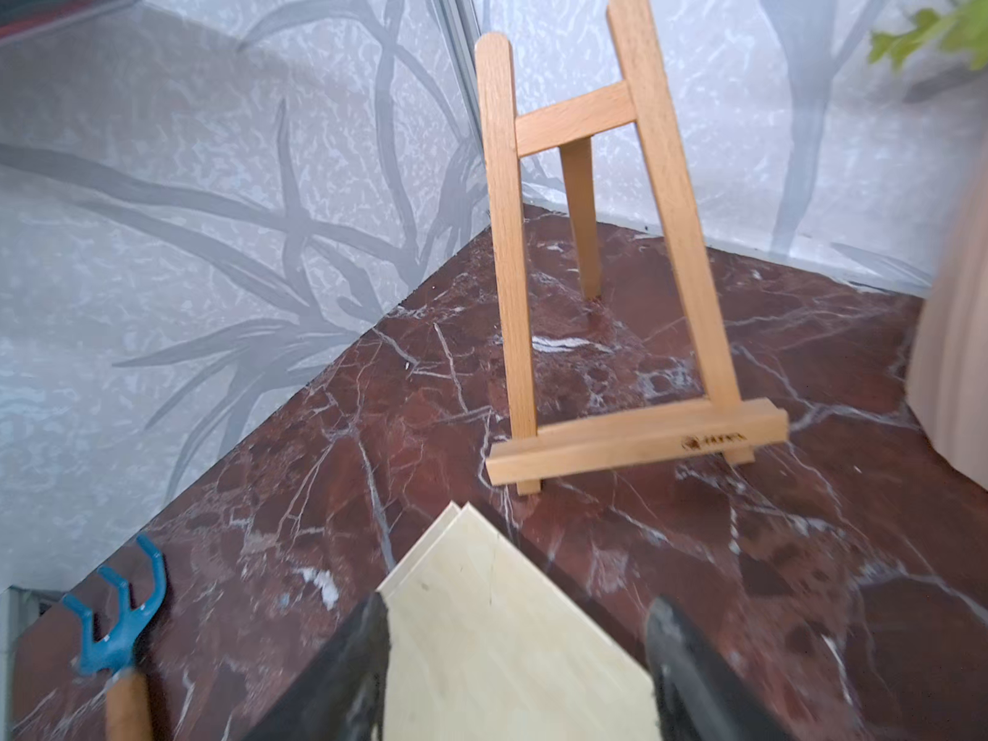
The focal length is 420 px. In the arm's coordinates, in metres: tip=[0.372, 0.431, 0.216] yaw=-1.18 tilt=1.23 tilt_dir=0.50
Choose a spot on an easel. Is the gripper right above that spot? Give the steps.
Easel: at (633, 443)
Spot straight below the gripper: (613, 718)
Error right in the image ≈ 0.038 m
Error up in the image ≈ 0.127 m
Image right, in the arm's axes = (cos(yaw), sin(yaw)) = (cos(-1.18), sin(-1.18)) = (0.381, -0.925)
Image up, in the arm's axes = (-sin(yaw), cos(yaw)) = (0.925, 0.381)
Move = error right × image right + error up × image up = 0.038 × (0.381, -0.925) + 0.127 × (0.925, 0.381) = (0.132, 0.013) m
Target = tip + move = (0.372, 0.431) + (0.132, 0.013) = (0.504, 0.444) m
Distance to move = √(0.132² + 0.013²) = 0.133 m
Lined up (within 0.02 m)? 0.133 ≥ 0.02, so no
